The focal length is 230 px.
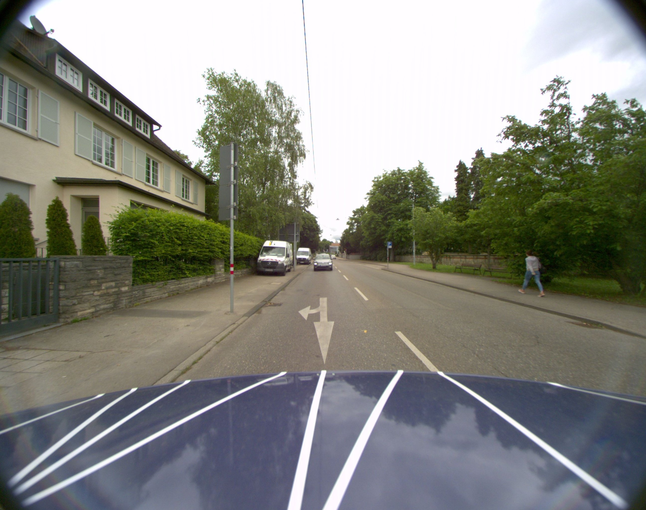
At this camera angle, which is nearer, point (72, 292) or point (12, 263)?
point (72, 292)

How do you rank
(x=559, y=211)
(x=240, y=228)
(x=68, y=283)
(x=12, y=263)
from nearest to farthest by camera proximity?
(x=68, y=283) < (x=12, y=263) < (x=559, y=211) < (x=240, y=228)

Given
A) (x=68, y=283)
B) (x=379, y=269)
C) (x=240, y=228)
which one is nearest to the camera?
(x=68, y=283)

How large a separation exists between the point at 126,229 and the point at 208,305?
3.07 meters

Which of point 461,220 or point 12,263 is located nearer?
point 12,263

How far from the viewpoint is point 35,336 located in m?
4.33

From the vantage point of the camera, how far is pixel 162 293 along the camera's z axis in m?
7.40

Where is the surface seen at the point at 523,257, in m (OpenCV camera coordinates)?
(9.58, 0.01, 10.94)

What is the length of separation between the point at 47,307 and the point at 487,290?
1550 centimetres

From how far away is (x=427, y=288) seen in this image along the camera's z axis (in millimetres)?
13147

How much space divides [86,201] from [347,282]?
12.8 meters

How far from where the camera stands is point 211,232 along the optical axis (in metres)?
9.83

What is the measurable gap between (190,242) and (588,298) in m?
15.5

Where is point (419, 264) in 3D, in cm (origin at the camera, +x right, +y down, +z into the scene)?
(1489, 112, 3562)

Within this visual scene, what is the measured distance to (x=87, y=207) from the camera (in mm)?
8978

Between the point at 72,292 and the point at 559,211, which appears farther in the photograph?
the point at 559,211

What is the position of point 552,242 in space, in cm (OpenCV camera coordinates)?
(790, -52, 786)

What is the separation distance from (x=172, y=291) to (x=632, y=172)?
45.7 ft

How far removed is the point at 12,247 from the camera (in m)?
5.48

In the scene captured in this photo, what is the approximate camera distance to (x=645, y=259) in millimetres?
6845

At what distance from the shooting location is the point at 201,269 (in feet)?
33.0

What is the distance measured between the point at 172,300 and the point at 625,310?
14878mm

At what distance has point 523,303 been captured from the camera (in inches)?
341
